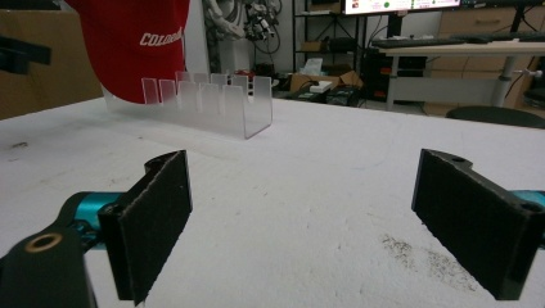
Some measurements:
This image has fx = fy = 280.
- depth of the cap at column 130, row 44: 39.1 cm
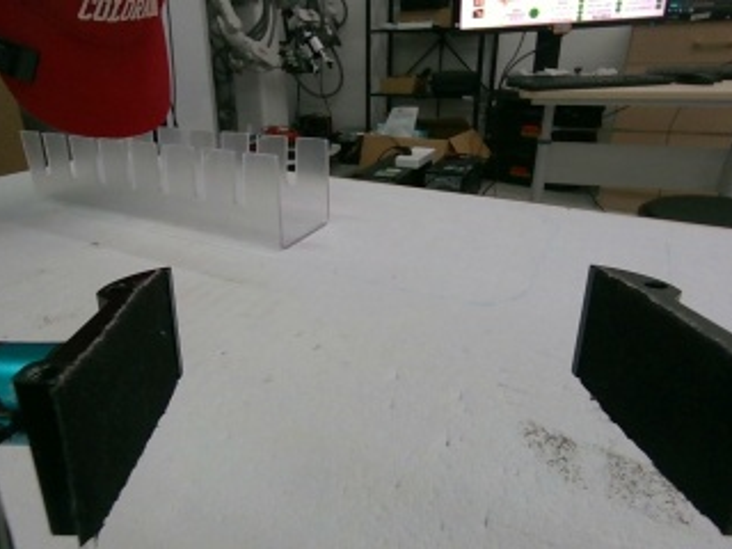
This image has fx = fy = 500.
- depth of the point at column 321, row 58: 298.6 cm
